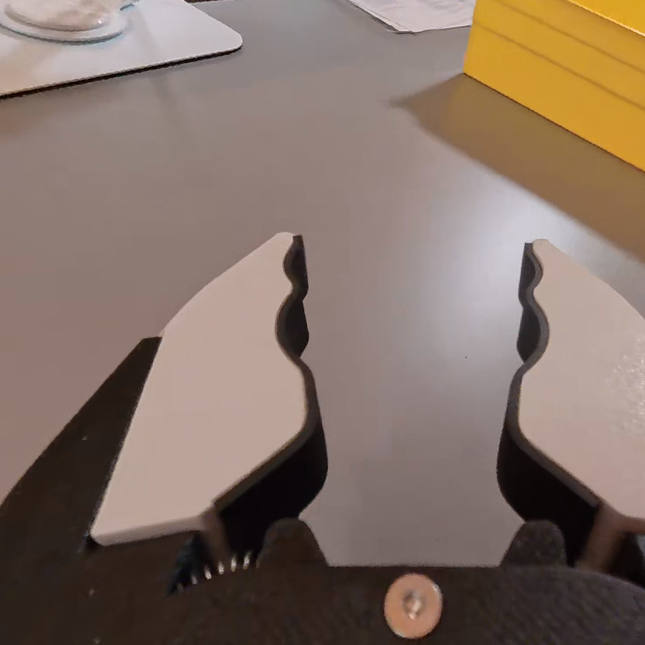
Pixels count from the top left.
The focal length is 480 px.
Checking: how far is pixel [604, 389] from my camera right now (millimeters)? 73
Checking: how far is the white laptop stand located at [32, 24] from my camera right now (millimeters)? 374
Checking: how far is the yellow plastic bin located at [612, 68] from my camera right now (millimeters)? 354
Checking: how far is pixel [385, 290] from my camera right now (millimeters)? 260
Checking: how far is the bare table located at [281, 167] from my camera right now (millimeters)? 320
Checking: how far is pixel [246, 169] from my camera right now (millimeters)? 314
